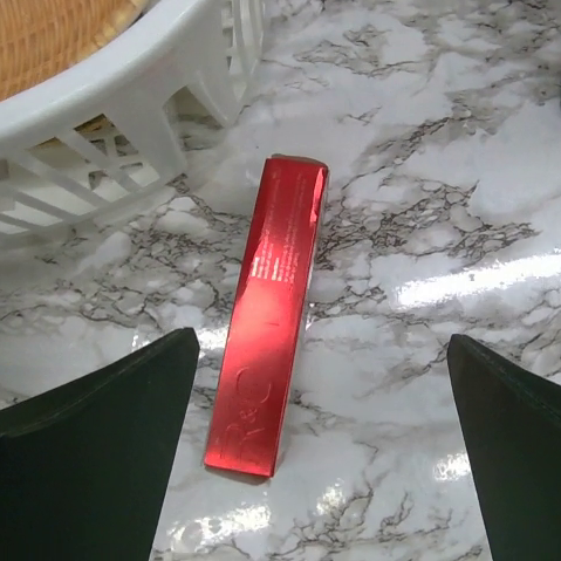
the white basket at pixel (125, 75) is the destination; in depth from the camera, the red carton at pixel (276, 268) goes closer
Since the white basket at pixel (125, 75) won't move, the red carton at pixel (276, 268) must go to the left in the image to meet it.
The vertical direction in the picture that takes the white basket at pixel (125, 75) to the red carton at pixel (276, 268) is down.
